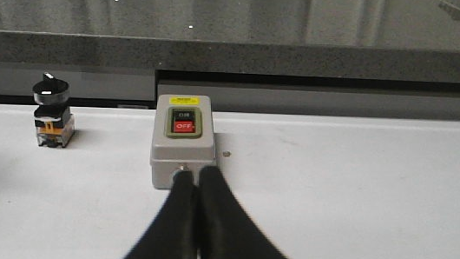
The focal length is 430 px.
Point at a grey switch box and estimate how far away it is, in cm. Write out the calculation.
Pixel: (184, 133)
Endpoints: (153, 141), (213, 141)
Apparent size = 213 − 153 = 60 px
True size ≈ 5.5 cm
Distance = focal length × true size ÷ apparent size = 430 × 5.5 ÷ 60 = 39.4 cm
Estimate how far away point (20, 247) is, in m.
0.33
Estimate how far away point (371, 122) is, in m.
0.53
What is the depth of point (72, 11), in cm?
58.3
